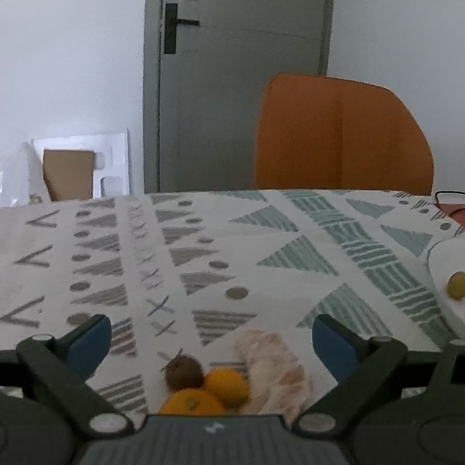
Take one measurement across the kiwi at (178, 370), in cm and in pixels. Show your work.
True span ≈ 2.3 cm
Endpoints: (164, 373), (201, 367)
Span in the image = sqrt((201 - 164)^2 + (373 - 367)^2) = 37 px
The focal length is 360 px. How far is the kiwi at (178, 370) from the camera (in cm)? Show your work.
Distance = focal length * true span / span in the image = 360 * 2.3 / 37 = 22.4 cm
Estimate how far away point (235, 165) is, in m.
1.74
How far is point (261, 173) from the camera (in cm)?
65.8
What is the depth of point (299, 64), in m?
1.56
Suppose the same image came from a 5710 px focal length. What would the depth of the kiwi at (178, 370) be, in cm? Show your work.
Distance = focal length * true span / span in the image = 5710 * 2.3 / 37 = 354.9 cm
